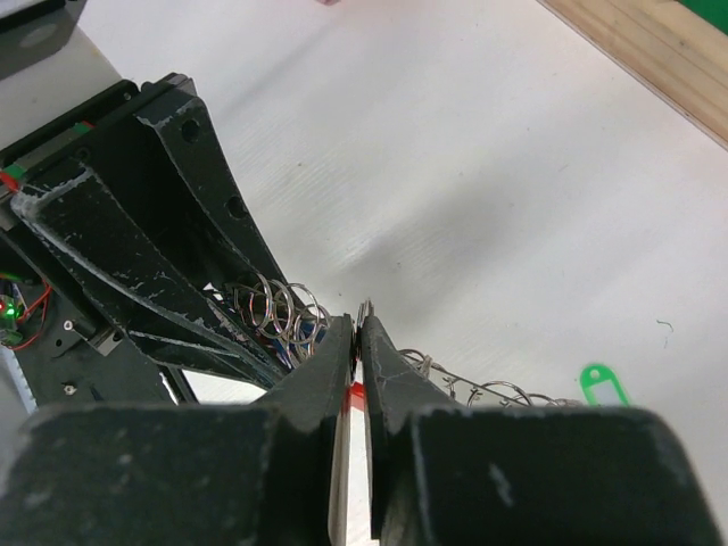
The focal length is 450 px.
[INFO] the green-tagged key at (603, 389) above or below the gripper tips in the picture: below
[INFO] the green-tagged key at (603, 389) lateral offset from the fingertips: right: 16 cm
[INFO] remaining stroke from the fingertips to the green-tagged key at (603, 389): 4 cm
